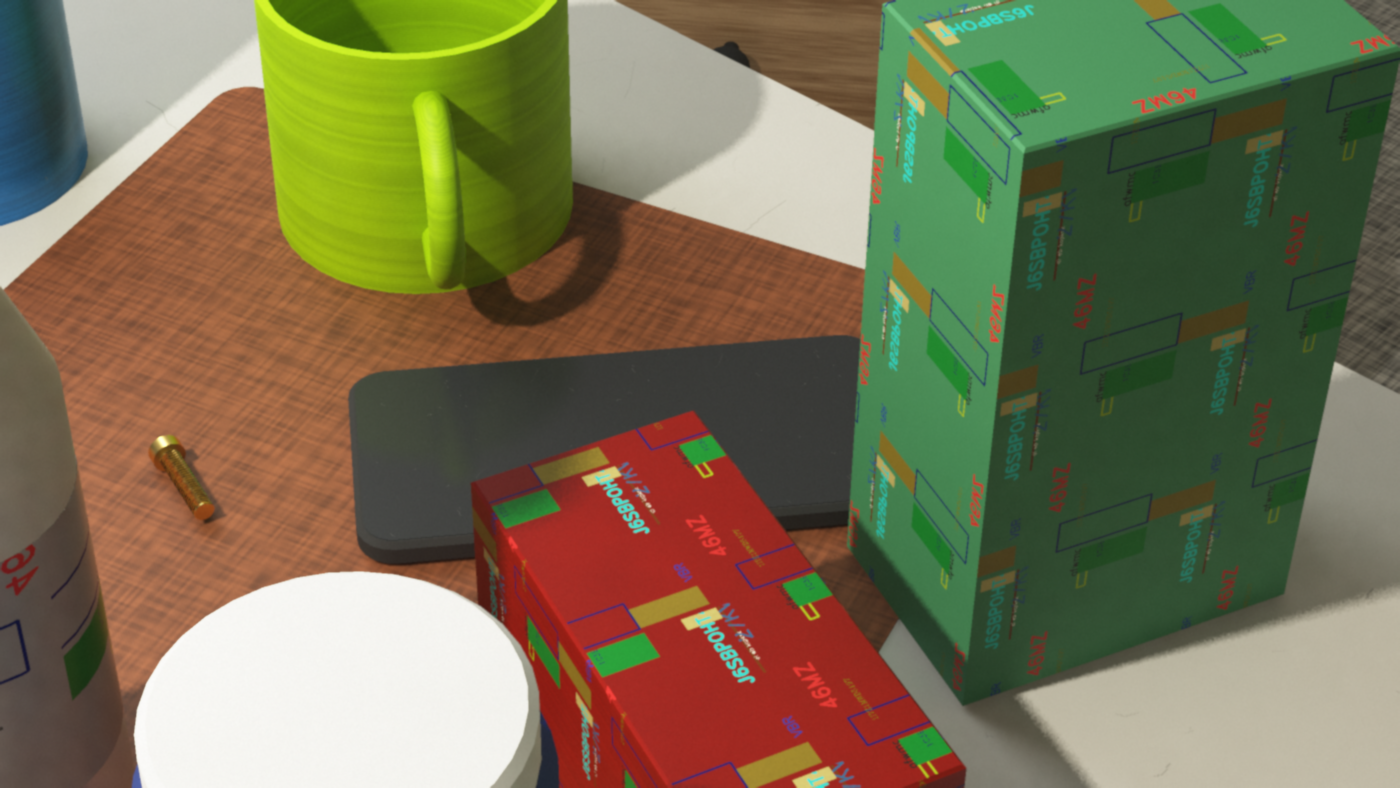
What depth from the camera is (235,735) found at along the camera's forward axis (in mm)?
466

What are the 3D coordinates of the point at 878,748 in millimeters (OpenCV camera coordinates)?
(38, 75, 568)

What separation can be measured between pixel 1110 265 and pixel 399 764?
8.46 inches

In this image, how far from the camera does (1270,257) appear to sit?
24.21 inches

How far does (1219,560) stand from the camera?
68.0 cm

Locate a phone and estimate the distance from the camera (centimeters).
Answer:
[587, 400], 74.6 centimeters

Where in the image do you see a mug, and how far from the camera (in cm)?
(418, 136), 73.7 cm

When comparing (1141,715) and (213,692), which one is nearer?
(213,692)

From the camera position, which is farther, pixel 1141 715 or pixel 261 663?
pixel 1141 715

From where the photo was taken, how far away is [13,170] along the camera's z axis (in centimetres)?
80.8

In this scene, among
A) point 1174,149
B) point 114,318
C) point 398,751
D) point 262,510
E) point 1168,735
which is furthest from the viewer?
point 114,318

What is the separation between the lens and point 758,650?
1.932ft

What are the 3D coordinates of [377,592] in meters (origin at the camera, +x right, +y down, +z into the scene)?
(-0.059, 0.037, 0.493)

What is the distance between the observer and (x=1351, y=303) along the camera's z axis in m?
1.977

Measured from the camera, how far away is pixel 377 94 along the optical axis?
748 mm

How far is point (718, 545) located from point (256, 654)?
0.517ft

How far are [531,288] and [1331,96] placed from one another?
0.282 meters

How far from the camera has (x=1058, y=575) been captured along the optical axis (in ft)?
2.146

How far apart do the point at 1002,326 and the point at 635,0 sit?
1060mm
